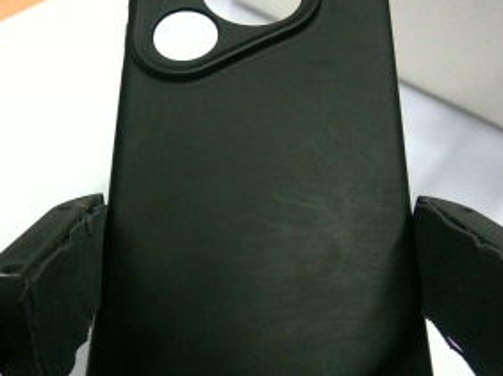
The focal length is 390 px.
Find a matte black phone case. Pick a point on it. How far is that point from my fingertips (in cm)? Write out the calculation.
Where the fingertips would meet: at (254, 230), depth ≈ 11.4 cm
Matte black phone case: at (259, 325), depth ≈ 7.9 cm
Forward = object depth − fingertip depth = 7.9 − 11.4 = -3.5 cm
Right of the fingertips ≈ -0.2 cm
Down from the fingertips ≈ 1.7 cm
Total distance = √(forward² + right² + down²) = √((-3.5)² + (-0.2)² + 1.7²) = 3.9 cm
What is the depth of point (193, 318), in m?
0.079
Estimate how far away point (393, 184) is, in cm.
8.7
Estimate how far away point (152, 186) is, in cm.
8.6
